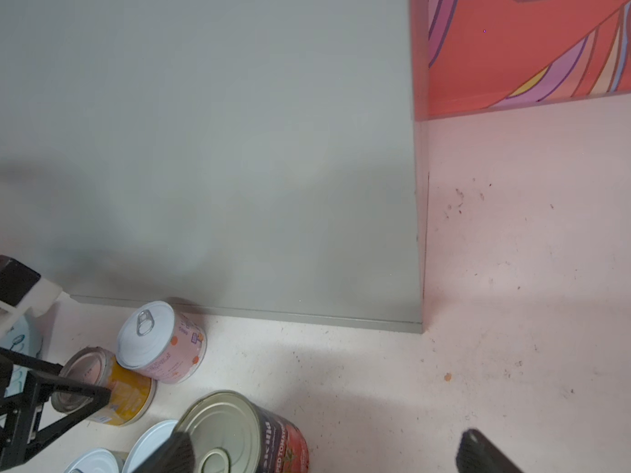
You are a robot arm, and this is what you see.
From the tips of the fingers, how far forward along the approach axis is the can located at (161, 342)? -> Approx. 204 mm.
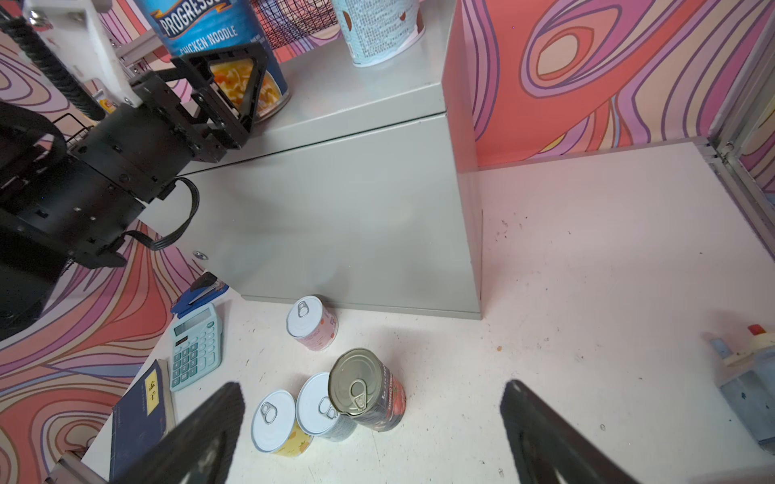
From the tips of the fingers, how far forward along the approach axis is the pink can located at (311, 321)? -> Approx. 302 mm.
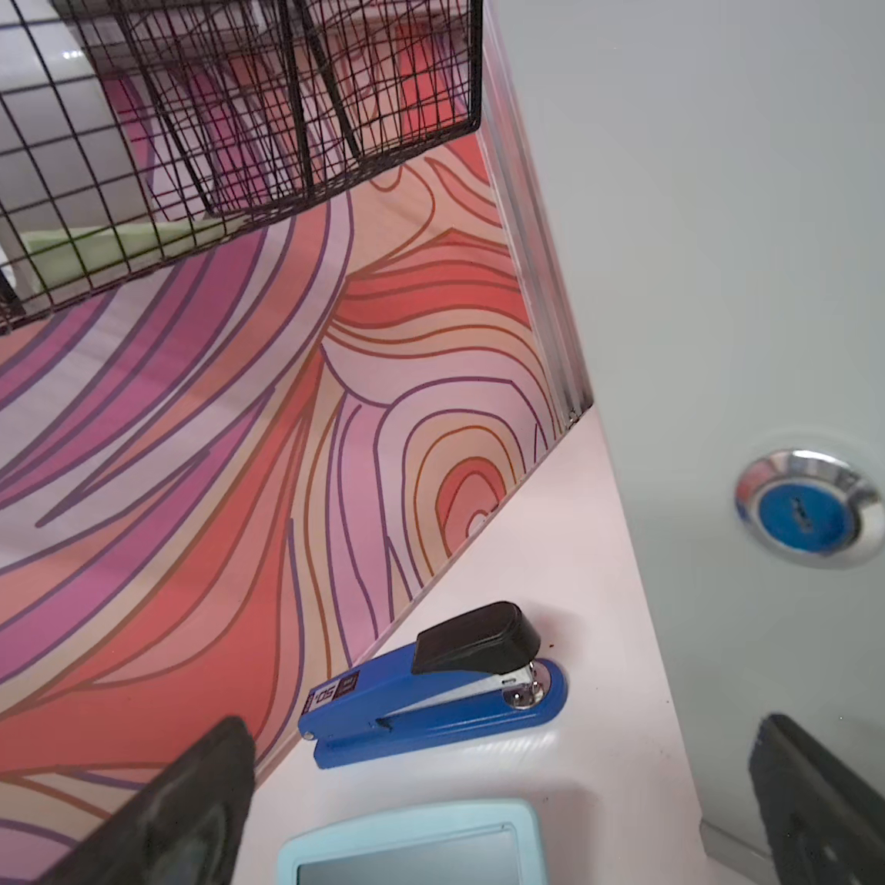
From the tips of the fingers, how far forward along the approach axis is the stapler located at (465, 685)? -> Approx. 138 mm.
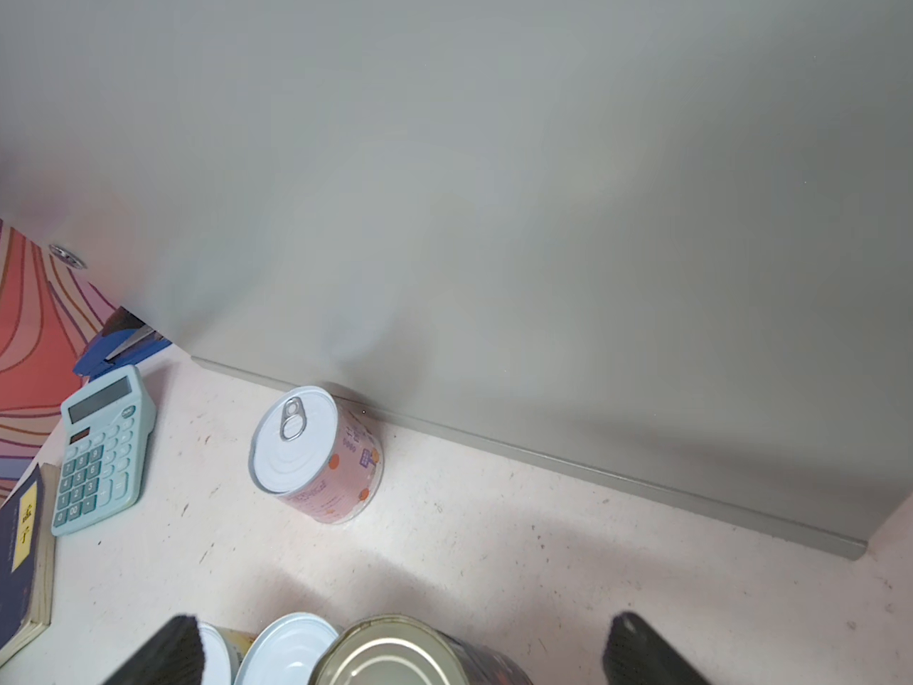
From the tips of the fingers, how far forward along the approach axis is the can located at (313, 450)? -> Approx. 193 mm.
